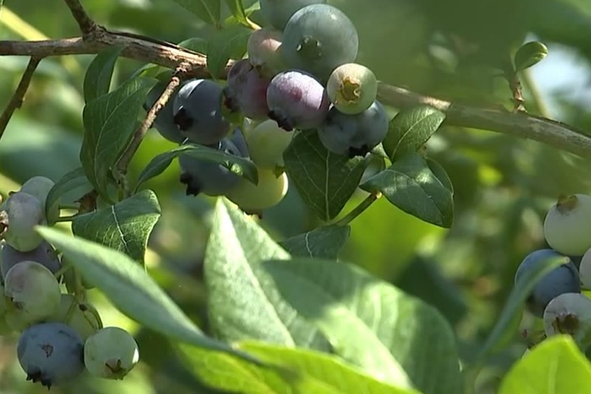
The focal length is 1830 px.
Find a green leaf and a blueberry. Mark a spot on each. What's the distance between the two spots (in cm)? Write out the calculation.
Green leaf: pixel (130, 289), depth ≈ 27.7 cm
Blueberry: pixel (319, 40), depth ≈ 36.0 cm
Gap across the image ≈ 5.5 cm
Depth gap = 36.0 − 27.7 = 8.3 cm
Total distance = √(gap across the image² + depth gap²) = √(5.5² + 8.3²) = 10.0 cm
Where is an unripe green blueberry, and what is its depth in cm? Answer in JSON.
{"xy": [33, 290], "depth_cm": 36.4}
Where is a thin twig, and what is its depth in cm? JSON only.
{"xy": [0, 128], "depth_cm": 40.0}
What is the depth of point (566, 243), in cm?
36.2
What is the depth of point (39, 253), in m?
0.37
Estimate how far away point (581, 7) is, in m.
0.42
